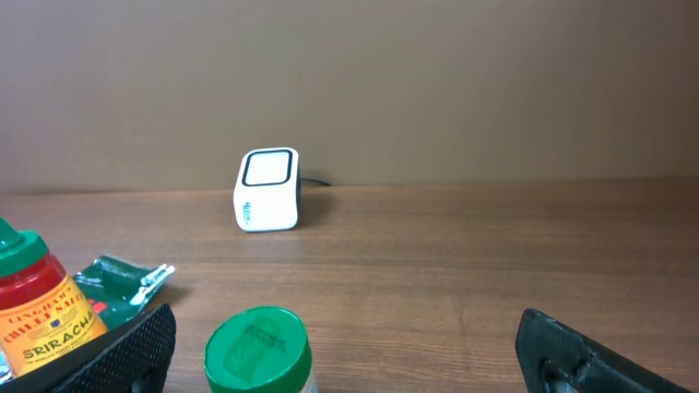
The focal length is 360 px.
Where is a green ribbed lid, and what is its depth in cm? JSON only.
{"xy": [258, 360], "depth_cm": 21.1}
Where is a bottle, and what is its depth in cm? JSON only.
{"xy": [49, 320], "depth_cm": 22.7}
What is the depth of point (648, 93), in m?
0.527
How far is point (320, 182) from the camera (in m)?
0.651
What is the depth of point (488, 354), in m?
0.300
